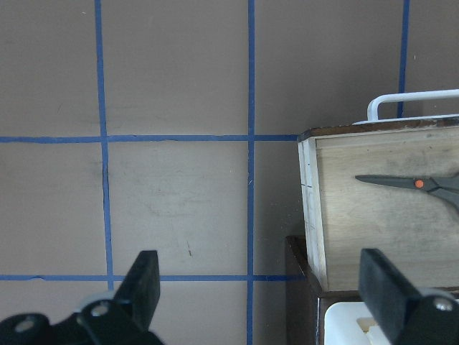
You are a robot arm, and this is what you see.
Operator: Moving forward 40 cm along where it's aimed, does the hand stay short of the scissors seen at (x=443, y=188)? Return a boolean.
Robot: false
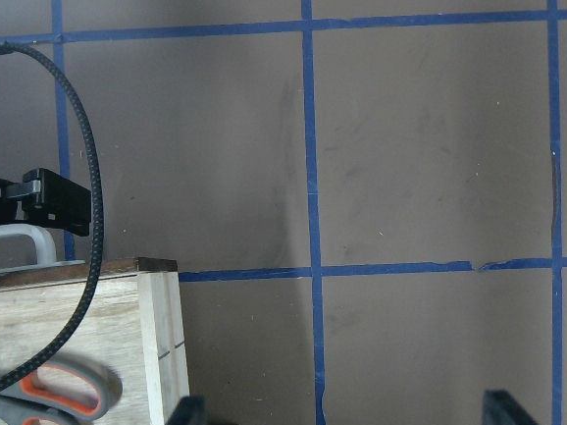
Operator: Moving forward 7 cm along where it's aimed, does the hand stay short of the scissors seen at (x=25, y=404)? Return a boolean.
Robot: true
